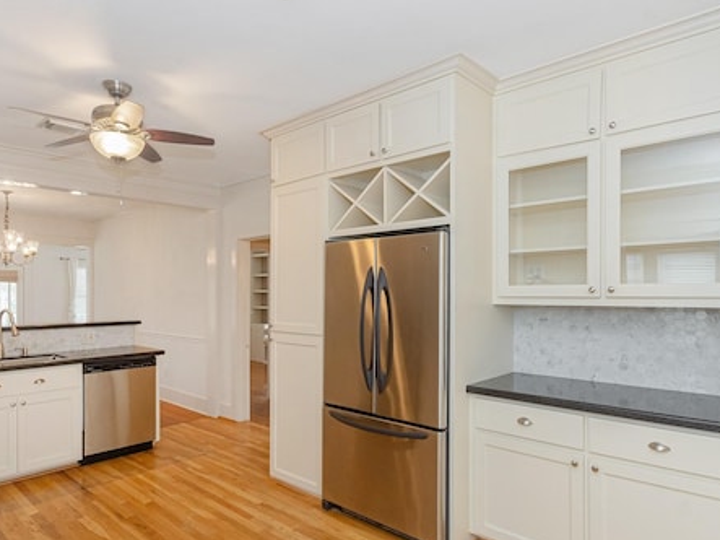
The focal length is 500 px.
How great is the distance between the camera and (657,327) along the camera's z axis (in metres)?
2.64

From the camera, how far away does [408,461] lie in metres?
2.70

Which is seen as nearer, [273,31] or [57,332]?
[273,31]

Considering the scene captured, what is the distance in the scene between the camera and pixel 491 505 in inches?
103

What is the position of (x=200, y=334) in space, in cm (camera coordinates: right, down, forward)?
(-190, 78, 583)

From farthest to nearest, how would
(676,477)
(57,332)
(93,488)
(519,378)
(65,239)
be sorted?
(65,239) → (57,332) → (93,488) → (519,378) → (676,477)

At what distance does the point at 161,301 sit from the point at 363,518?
4632mm

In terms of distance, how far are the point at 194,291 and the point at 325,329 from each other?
3.30 m

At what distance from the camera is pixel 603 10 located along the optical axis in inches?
88.8

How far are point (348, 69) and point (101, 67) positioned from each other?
134cm

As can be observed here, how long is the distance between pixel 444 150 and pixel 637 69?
3.24 ft

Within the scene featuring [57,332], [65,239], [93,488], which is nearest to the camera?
[93,488]

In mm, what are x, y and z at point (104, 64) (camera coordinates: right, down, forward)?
(-1372, -1097, 2704)

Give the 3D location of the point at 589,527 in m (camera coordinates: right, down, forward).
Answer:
(1.08, 1.22, 2.29)

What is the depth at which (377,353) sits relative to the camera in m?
2.84

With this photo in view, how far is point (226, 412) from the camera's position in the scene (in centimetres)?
546

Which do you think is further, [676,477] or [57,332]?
[57,332]

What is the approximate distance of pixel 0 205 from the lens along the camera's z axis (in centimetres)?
696

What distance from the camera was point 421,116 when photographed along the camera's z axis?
9.22 feet

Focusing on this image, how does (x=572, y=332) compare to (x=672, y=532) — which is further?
(x=572, y=332)

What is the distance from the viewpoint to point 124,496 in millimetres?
3337

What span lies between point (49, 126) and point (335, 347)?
6.66ft

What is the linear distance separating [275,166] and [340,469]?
2.17 metres
